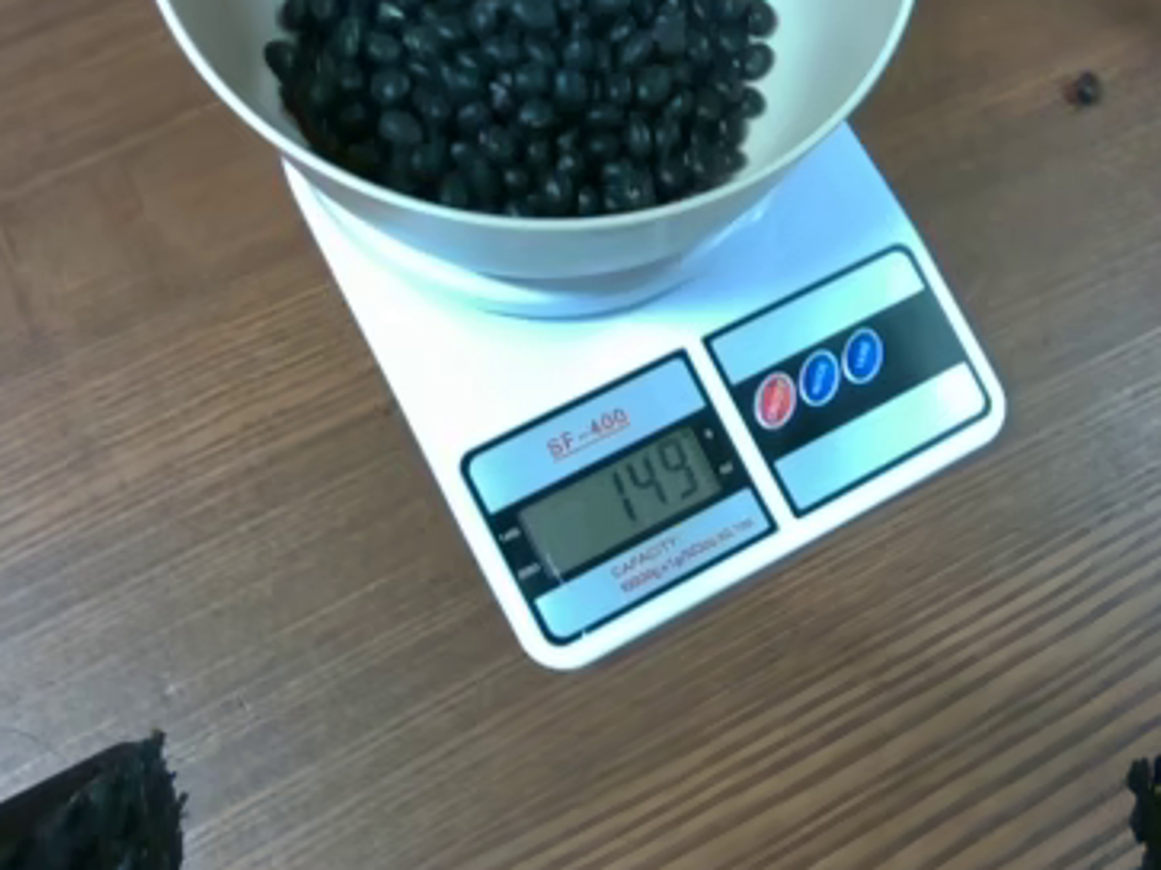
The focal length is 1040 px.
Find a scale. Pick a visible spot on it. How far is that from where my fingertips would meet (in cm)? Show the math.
Where the fingertips would meet: pixel (675, 808), depth ≈ 9.5 cm
Scale: pixel (676, 411), depth ≈ 27.9 cm
Ahead = object depth - fingertip depth = 27.9 - 9.5 = 18.4 cm
Right of the fingertips ≈ -0.2 cm
Down from the fingertips ≈ -4.2 cm
Total distance = √(ahead² + right² + down²) = √(18.4² + (-0.2)² + (-4.2)²) = 18.9 cm
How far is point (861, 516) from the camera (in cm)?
29.9
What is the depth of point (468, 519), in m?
0.27
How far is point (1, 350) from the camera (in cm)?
28.3
